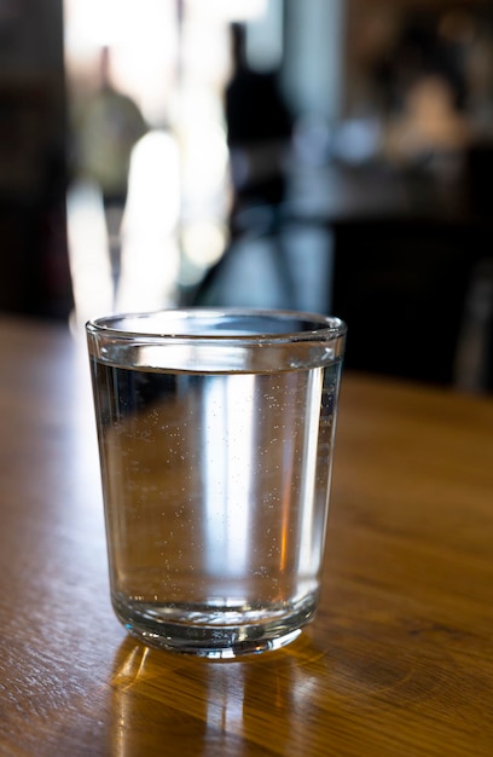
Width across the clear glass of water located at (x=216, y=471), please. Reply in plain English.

Best guess: 6.7 cm.

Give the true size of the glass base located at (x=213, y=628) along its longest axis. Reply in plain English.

It's 5.7 cm long.

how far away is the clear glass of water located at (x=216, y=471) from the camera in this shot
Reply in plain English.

It's about 44.5 cm away.

